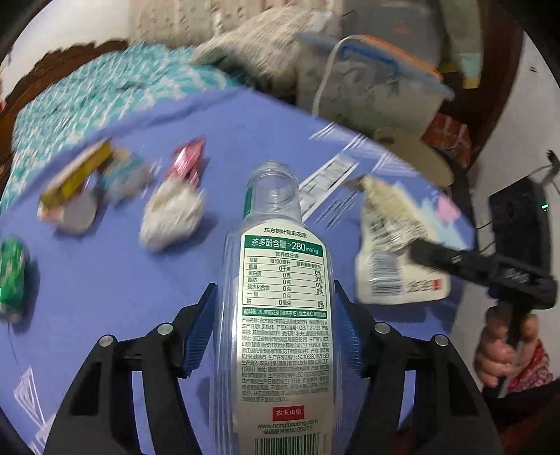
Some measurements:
**Determine the additional camera distance of the spot at pixel 167,206 over the spot at pixel 337,324.**
Roughly 8.0 cm.

**between the spot at pixel 375,124 and the spot at pixel 179,132 which is further from camera**
The spot at pixel 375,124.

**For this image, determine the depth of the spot at pixel 259,57.**
Roughly 47.2 cm.

**What depth would a depth sensor at the camera report for the spot at pixel 306,54?**
Roughly 44.4 cm.

